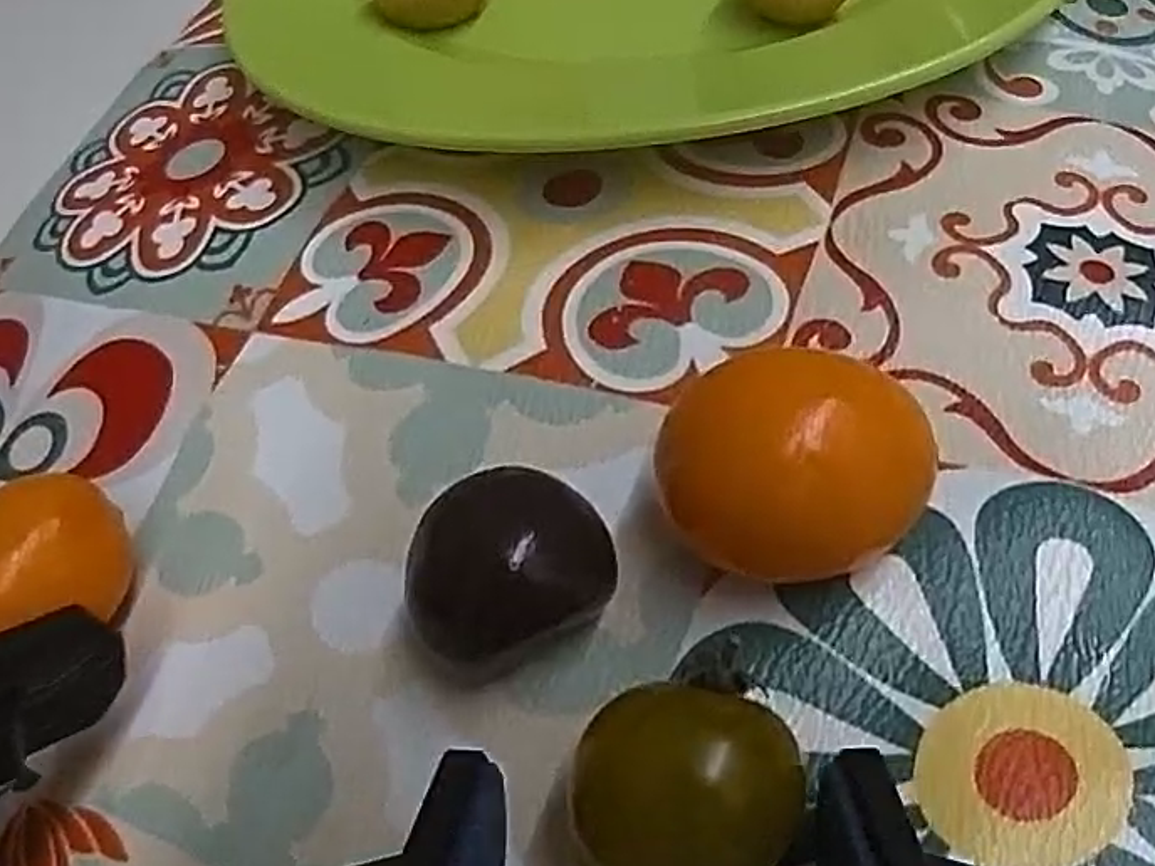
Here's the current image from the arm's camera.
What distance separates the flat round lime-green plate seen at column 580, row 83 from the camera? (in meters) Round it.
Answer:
0.19
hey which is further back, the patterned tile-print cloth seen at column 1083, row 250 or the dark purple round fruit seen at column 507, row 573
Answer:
patterned tile-print cloth
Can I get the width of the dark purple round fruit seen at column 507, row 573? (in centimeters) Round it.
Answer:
3
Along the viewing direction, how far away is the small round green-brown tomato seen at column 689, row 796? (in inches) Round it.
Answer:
4
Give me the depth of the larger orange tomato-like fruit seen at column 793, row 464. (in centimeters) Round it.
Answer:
13
